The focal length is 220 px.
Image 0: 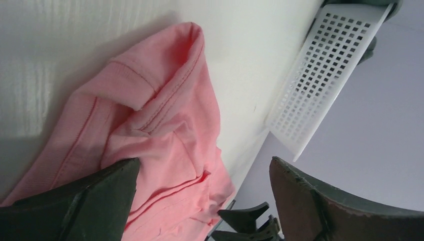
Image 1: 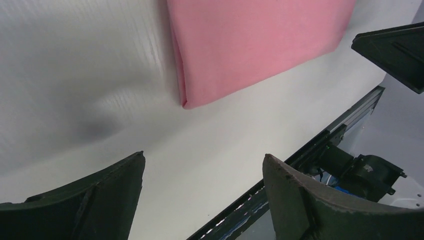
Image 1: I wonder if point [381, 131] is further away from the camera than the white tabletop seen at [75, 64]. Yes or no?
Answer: yes
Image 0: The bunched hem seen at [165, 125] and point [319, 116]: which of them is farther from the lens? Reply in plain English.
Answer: Point [319, 116].
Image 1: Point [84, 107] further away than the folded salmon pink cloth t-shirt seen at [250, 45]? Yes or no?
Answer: no
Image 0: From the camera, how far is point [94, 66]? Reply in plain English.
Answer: Roughly 9.0 cm from the viewpoint.
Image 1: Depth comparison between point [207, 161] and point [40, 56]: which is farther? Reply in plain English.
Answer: Point [207, 161] is the more distant one.
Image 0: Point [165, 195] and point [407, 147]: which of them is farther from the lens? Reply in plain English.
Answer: point [407, 147]
